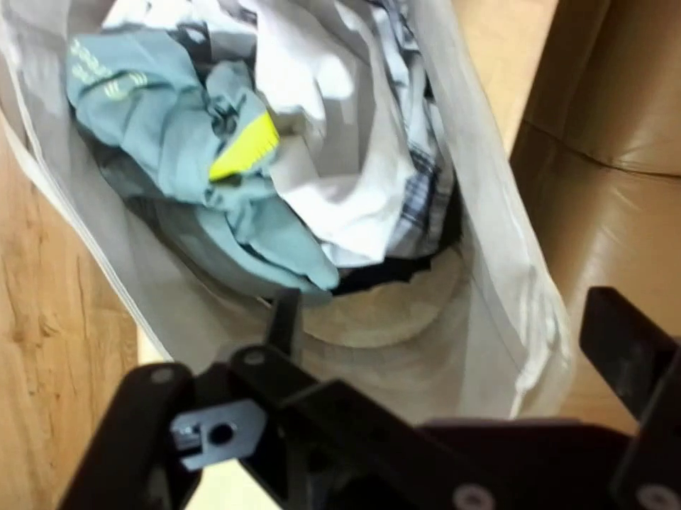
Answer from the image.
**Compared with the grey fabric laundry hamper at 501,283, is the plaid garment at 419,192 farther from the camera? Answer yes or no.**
yes

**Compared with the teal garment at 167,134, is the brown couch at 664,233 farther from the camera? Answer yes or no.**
yes

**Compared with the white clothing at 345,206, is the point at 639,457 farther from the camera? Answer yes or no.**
no

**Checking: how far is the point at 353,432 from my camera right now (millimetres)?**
85

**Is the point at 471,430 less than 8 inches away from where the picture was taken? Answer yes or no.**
yes

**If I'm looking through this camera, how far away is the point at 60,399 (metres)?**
1.353

